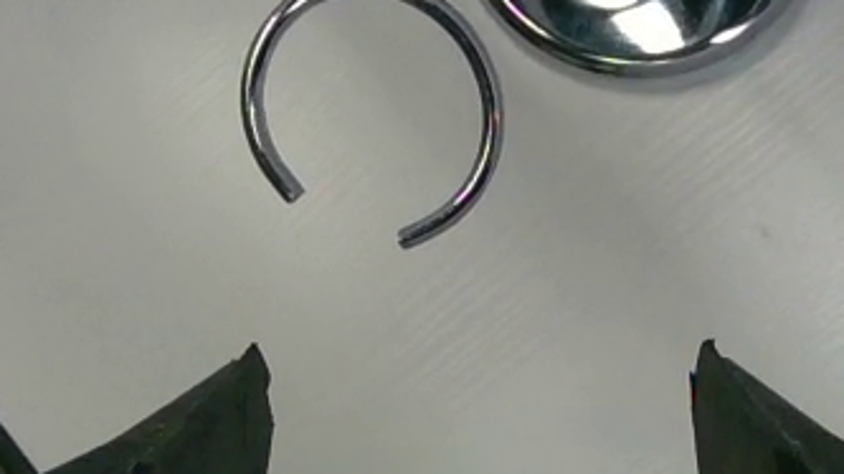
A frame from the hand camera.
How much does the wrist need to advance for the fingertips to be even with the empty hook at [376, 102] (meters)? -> Approx. 0.229 m.
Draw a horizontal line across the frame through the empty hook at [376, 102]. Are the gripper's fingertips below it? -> Yes.
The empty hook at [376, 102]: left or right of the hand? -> Left.
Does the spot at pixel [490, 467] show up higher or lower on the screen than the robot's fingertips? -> Lower.
